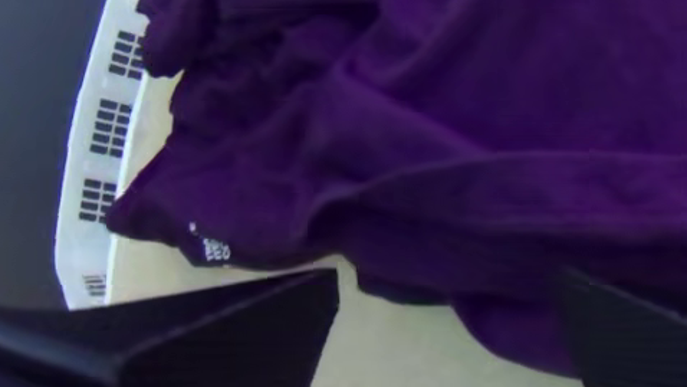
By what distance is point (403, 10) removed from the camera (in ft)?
0.71

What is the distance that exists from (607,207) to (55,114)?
1.44m

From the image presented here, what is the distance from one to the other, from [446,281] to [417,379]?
0.270 feet

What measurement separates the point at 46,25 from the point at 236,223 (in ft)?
4.18

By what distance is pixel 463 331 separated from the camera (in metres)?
0.21

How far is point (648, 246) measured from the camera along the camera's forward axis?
0.12 metres

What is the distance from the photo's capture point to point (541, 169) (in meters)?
0.14

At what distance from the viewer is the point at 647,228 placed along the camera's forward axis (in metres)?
0.12

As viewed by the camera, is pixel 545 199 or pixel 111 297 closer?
pixel 545 199

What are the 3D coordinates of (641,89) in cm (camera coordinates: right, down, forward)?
(9.3, -3.2, 13.2)

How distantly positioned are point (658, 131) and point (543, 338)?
0.08 metres

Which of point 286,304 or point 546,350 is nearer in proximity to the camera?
point 286,304

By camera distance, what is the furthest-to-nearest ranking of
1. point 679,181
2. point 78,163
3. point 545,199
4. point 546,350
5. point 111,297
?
point 78,163 → point 111,297 → point 546,350 → point 545,199 → point 679,181

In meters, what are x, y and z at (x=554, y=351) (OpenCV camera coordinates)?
(0.072, 0.057, 0.157)

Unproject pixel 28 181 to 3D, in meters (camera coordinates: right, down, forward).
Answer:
(-0.917, -0.011, 1.206)

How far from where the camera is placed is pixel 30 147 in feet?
3.92

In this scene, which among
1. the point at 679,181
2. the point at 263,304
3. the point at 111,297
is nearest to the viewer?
the point at 263,304

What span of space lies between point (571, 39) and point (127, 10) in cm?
84.9

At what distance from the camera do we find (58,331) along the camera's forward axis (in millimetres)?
54

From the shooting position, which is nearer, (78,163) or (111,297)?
(111,297)

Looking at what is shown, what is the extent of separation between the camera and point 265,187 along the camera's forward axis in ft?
0.83

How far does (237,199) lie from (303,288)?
0.18m

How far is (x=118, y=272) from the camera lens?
52.1cm
